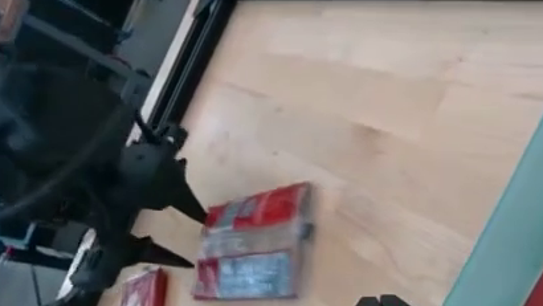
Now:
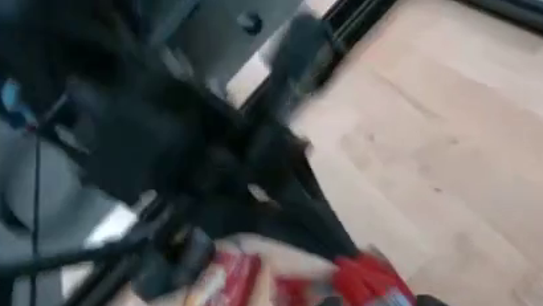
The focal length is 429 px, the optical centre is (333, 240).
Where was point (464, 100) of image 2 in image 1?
[282, 74]
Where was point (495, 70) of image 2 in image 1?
[299, 40]
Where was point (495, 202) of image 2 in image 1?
[314, 143]
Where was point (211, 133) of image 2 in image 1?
moved
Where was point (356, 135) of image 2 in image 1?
[217, 138]
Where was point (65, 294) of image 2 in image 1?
out of view
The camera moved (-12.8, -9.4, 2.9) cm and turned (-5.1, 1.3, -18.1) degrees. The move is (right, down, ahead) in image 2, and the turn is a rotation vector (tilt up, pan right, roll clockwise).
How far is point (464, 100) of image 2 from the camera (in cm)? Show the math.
Same point in image 1: (282, 74)
Lens distortion: small
Corrected for the turn = (282, 74) rotated by (5.1, -1.3, 18.1) degrees = (333, 19)
Disparity in x = 333 - 464 = -131 px
Pixels from centre = 333 - 333 = 0 px
Depth = (focal length × move right - pixels from centre × move ahead) / disparity = (429 × (-12.8) - 0 × 2.9) / (-131) = (-5491.2 - 0) / (-131) = -5491.2 / (-131) = 41.9 cm
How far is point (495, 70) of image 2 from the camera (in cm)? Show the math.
Same point in image 1: (299, 40)
Lens distortion: small
Corrected for the turn = (299, 40) rotated by (5.1, -1.3, 18.1) degrees = (361, -10)
Disparity in x = 361 - 495 = -134 px
Pixels from centre = 361 - 333 = 28 px
Depth = (focal length × move right - pixels from centre × move ahead) / disparity = (429 × (-12.8) - 28 × 2.9) / (-134) = (-5491.2 - 81.2) / (-134) = -5572.4 / (-134) = 41.6 cm
